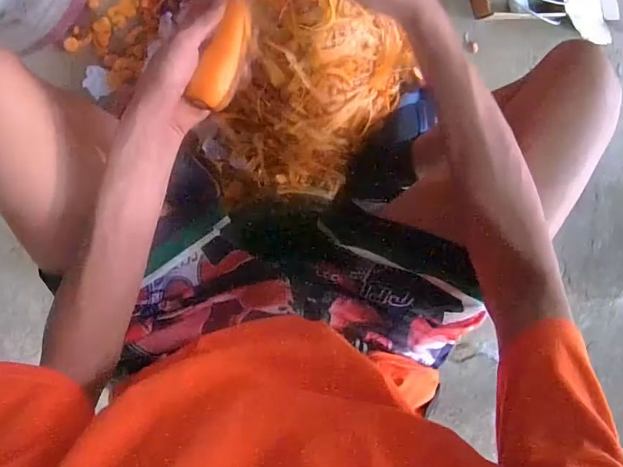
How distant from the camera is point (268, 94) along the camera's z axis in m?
0.686

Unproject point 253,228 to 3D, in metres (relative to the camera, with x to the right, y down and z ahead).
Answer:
(-0.067, -0.006, 0.519)

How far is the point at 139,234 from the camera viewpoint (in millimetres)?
374

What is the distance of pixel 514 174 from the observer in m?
0.350

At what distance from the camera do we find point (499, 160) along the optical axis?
0.353 meters

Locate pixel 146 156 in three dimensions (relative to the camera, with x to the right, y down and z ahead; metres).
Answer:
(-0.142, -0.066, 0.365)

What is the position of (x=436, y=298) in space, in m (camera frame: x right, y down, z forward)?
(0.129, 0.067, 0.444)

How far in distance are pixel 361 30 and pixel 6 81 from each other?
20.84 inches

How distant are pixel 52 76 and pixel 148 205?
55.2cm

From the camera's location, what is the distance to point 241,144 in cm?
77.1

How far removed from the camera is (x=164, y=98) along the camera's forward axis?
361 mm

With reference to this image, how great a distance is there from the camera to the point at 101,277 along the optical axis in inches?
13.96

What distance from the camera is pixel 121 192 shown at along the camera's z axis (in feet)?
1.168

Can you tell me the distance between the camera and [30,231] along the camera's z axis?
0.374 meters

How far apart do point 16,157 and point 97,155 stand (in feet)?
0.273
